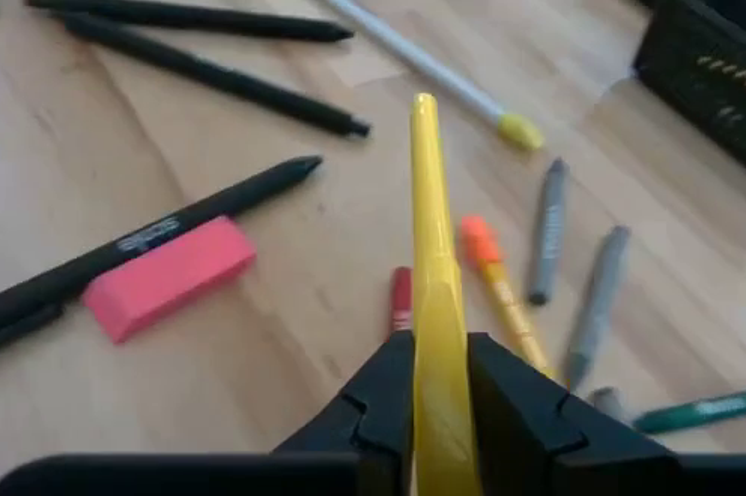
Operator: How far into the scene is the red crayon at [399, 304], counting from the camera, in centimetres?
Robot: 17 centimetres
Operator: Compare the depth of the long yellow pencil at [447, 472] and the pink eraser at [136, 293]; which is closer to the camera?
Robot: the long yellow pencil
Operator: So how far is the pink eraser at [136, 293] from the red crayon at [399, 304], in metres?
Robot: 0.08 metres
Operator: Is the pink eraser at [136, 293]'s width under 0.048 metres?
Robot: yes
